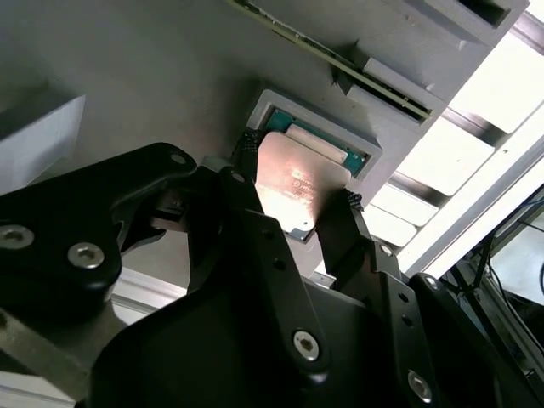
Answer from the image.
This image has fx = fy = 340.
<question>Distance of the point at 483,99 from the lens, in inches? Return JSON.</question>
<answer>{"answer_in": 5.9}</answer>
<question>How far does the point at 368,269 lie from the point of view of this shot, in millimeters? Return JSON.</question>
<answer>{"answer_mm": 110}</answer>
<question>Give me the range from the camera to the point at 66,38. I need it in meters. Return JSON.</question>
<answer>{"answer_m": 0.133}</answer>
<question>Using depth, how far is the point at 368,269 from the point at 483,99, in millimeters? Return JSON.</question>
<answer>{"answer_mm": 101}</answer>
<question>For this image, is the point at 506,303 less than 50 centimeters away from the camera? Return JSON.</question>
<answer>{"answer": false}</answer>
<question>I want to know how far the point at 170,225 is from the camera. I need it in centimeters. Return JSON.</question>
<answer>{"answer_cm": 11.3}</answer>
